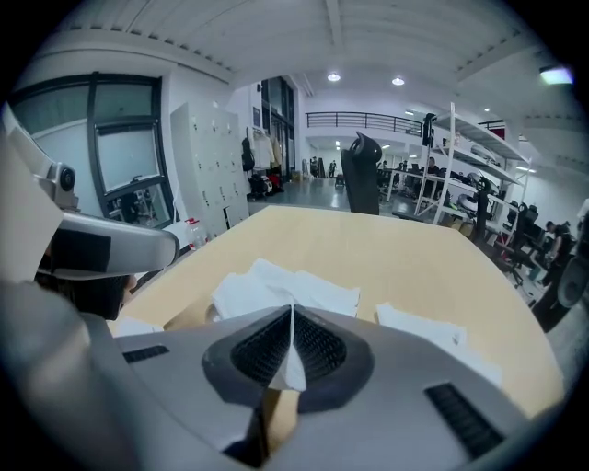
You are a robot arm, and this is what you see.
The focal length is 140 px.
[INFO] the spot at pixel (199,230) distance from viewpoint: 1.41m.
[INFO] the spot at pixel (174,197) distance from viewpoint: 1.49m.
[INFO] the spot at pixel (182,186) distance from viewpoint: 1.38m.
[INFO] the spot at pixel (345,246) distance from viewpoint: 0.37m.
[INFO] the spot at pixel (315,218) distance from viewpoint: 0.55m.
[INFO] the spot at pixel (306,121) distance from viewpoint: 4.31m.
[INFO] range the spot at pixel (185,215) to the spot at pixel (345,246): 2.08m.
